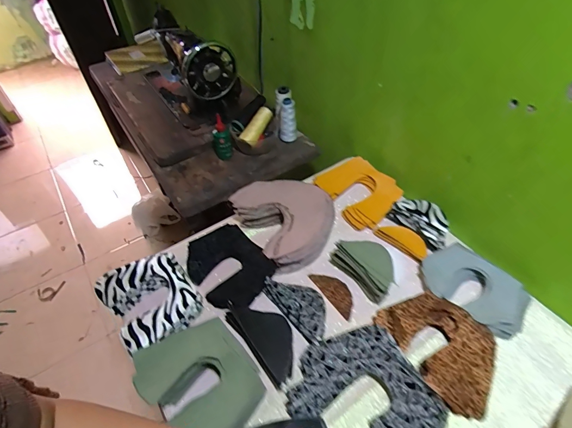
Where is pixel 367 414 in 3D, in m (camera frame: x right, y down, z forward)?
(0.118, 0.290, 0.518)

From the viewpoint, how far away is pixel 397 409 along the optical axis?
0.490 m

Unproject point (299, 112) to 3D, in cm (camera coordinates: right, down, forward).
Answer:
(4.1, -29.9, 105.5)

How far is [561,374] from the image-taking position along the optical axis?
53.2cm

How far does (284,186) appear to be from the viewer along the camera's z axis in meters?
0.725

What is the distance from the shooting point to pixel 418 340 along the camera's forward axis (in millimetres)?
579

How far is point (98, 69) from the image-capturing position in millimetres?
1278

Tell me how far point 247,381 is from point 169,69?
3.248ft

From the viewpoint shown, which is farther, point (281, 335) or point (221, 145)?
point (221, 145)

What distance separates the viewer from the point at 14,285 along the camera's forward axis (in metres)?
1.548

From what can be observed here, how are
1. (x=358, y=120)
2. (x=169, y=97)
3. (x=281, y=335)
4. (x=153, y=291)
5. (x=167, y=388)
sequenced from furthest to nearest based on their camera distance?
1. (x=169, y=97)
2. (x=358, y=120)
3. (x=153, y=291)
4. (x=281, y=335)
5. (x=167, y=388)

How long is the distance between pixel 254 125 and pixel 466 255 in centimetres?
55.7

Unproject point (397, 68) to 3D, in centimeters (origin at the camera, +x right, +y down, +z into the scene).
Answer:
(20.9, -27.2, 66.8)

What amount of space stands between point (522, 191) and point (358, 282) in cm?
29.5

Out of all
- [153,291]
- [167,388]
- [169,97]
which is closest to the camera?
[167,388]

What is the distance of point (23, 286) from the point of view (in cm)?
153.9

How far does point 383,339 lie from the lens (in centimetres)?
55.2

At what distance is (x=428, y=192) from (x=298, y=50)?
0.496 m

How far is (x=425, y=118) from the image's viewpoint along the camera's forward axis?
2.090 ft

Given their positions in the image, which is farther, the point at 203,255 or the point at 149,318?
the point at 203,255

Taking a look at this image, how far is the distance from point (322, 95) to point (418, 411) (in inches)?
29.38

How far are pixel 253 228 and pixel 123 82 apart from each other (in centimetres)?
79.1

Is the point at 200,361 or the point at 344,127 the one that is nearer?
the point at 200,361
